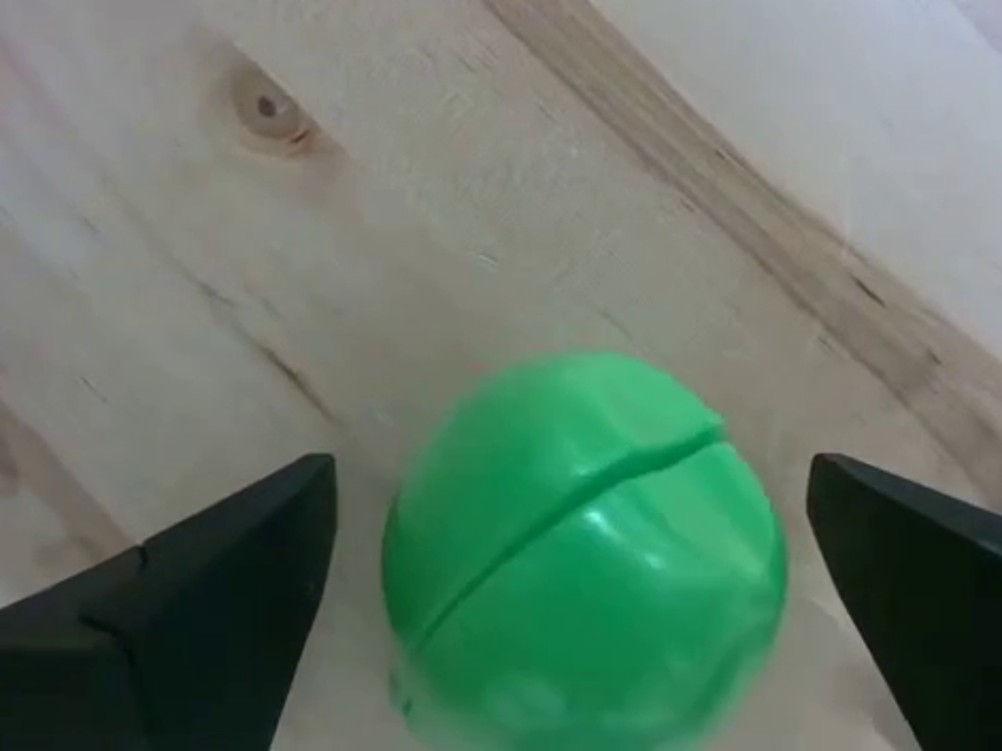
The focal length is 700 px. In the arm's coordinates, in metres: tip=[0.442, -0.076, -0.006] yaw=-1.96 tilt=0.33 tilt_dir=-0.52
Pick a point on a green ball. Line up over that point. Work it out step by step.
Green ball: at (583, 549)
Spot straight below the gripper: (595, 482)
Gap right in the picture ≈ -0.005 m
Gap up in the picture ≈ -0.003 m
Picture right, in the arm's axes = (cos(yaw), sin(yaw)) = (cos(-1.96), sin(-1.96)) = (-0.379, -0.925)
Picture up, in the arm's axes = (-sin(yaw), cos(yaw)) = (0.925, -0.379)
Move = gap right * picture right + gap up * picture up = -0.005 * (-0.379, -0.925) + (-0.003) * (0.925, -0.379) = (-0.001, 0.006) m
New position = tip + move = (0.442, -0.076) + (-0.001, 0.006) = (0.441, -0.070) m
Length of the move = sqrt((-0.001)^2 + 0.006^2) = 0.006 m
Lined up before the move (within 0.02 m)? 0.006 < 0.02, so yes
